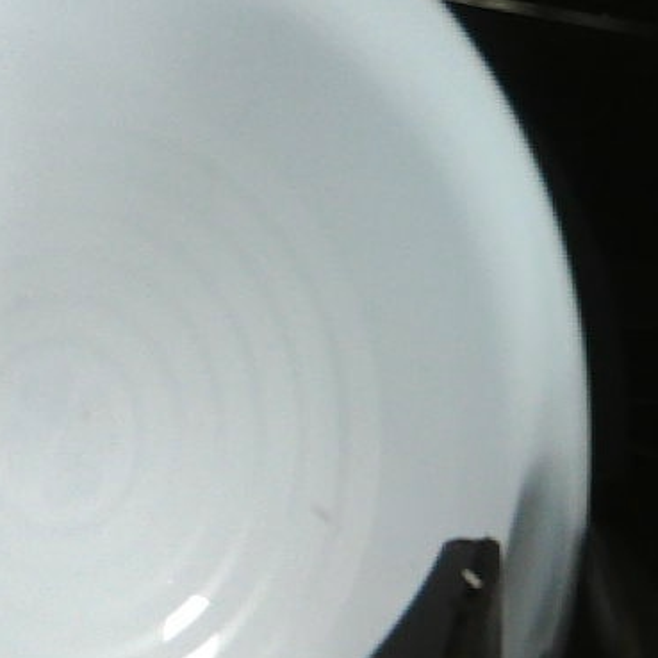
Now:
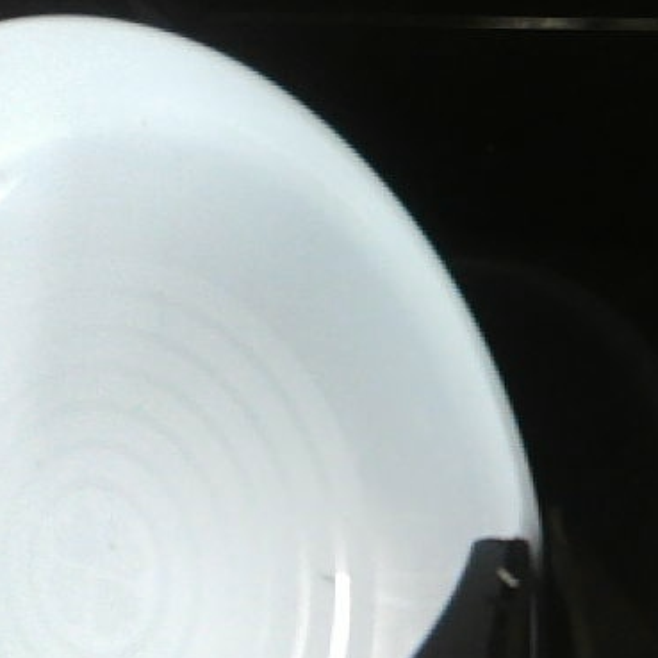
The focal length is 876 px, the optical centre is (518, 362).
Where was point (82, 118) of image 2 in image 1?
out of view
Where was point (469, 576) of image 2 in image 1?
on the gripper
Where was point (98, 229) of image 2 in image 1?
out of view
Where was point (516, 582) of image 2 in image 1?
on the gripper
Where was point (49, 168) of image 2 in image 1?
out of view
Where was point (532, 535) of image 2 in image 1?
on the gripper
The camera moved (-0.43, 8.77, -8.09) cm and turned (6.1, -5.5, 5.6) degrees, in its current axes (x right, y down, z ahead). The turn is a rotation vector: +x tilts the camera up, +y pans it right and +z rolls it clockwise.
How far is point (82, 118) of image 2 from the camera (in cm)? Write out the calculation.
Match in image 1: out of view, so can't triangulate
Depth by eye ~ 14.0 cm
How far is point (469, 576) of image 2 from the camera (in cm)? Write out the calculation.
Match in image 1: it moves with the camera, so can't triangulate
Depth by eye ~ 10.0 cm
